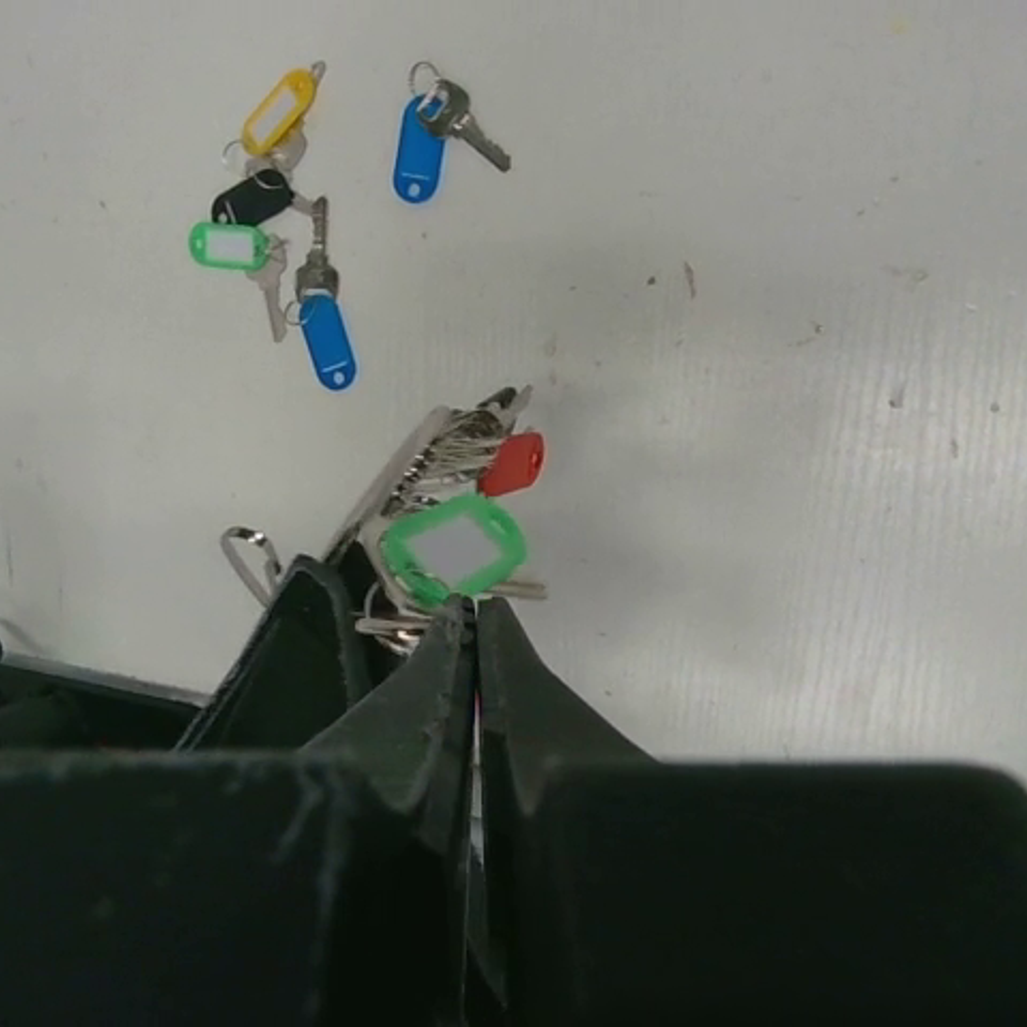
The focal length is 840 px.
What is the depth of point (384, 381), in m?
0.41
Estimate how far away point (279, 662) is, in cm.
16.7
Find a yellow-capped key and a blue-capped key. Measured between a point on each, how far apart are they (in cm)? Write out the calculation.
Yellow-capped key: at (292, 97), depth ≈ 40.5 cm
Blue-capped key: at (420, 148), depth ≈ 38.6 cm
Offset in the image plane ≈ 7.3 cm
Depth offset = 40.5 - 38.6 = 1.9 cm
Straight-line distance = √(offset in the image plane² + depth offset²) = √(7.3² + 1.9²) = 7.5 cm
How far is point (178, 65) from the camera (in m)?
0.43
